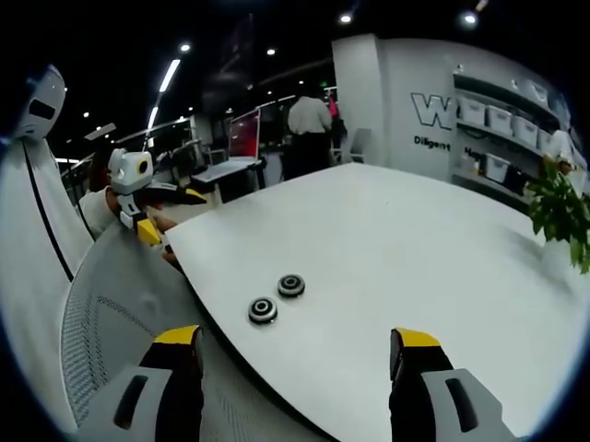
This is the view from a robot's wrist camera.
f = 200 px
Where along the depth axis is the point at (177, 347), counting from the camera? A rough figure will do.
7 cm

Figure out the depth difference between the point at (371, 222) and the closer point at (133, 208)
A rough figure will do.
27 cm

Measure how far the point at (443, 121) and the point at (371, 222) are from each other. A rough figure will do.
239 cm

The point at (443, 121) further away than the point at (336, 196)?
Yes

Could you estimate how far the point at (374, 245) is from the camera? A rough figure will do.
40 cm

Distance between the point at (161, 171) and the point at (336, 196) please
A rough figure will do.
379 cm

